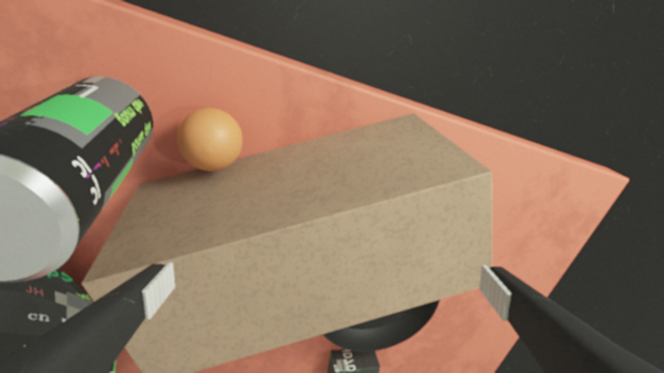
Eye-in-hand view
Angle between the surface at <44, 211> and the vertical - 90°
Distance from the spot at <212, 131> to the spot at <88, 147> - 7.5 cm
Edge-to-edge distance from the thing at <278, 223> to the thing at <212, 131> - 0.4 cm
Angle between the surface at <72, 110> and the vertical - 0°
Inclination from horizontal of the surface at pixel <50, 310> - 19°
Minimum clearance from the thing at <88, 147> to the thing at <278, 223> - 2.2 cm
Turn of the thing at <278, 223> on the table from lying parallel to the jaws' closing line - 12°
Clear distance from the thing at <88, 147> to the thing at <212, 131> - 1.7 cm
